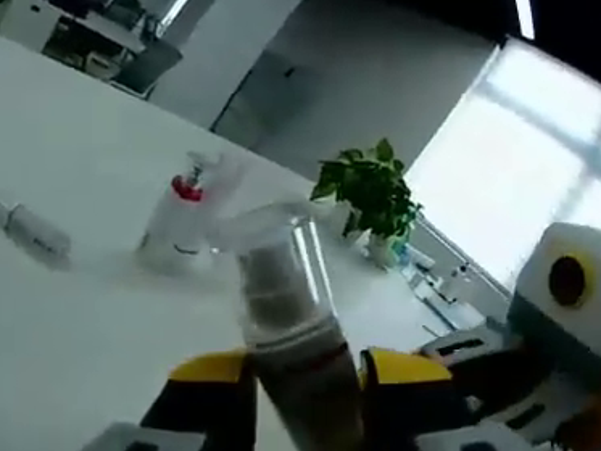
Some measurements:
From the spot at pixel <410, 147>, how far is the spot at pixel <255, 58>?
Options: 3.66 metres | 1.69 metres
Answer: 1.69 metres
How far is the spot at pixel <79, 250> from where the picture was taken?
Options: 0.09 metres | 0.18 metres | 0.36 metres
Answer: 0.36 metres
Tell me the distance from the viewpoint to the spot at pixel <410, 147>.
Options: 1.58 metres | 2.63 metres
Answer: 2.63 metres
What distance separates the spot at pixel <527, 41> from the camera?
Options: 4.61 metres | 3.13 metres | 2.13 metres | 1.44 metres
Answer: 2.13 metres
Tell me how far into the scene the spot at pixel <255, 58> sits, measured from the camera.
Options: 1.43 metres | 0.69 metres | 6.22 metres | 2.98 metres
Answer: 2.98 metres
